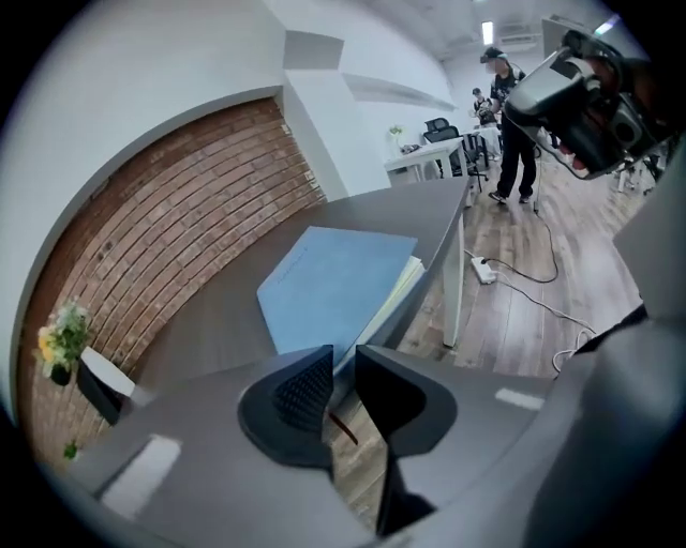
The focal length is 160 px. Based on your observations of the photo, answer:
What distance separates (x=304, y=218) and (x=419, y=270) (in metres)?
0.52

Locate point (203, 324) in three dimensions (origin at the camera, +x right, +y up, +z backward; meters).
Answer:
(-0.303, -0.118, -0.268)

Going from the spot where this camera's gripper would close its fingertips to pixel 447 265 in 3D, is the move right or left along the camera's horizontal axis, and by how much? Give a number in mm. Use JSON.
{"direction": "right", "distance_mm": 278}

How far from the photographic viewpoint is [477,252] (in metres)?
0.98

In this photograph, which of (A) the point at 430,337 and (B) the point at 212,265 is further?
(A) the point at 430,337

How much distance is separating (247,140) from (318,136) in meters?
0.35

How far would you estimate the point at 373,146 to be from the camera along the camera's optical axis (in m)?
0.86

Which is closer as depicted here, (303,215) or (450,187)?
(450,187)

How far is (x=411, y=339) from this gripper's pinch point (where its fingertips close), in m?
0.81

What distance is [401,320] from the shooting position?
0.12 meters

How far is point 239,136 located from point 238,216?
39.7 centimetres

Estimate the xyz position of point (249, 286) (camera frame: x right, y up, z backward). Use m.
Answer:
(-0.196, -0.034, -0.300)

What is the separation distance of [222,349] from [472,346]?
888 millimetres

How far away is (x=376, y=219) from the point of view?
0.27 meters

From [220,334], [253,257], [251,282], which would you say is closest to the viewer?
[220,334]

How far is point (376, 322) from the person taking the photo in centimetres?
12.0

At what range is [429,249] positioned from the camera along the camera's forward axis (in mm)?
153

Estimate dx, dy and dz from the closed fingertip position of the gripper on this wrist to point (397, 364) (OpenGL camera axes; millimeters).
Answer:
(17, 7, 40)

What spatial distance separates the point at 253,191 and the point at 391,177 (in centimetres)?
107.0

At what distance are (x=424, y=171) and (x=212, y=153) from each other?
6.814 ft

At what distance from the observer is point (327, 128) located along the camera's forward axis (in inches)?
25.39

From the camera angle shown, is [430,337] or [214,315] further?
[430,337]

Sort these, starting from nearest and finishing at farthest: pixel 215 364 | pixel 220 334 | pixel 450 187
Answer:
pixel 215 364 < pixel 220 334 < pixel 450 187

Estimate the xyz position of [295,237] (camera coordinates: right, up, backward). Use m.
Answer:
(-0.137, 0.089, -0.426)

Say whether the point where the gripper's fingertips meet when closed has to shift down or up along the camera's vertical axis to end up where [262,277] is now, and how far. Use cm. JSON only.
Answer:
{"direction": "up", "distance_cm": 3.7}

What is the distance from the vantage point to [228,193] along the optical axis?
0.59 meters

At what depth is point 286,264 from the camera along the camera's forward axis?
0.774 feet
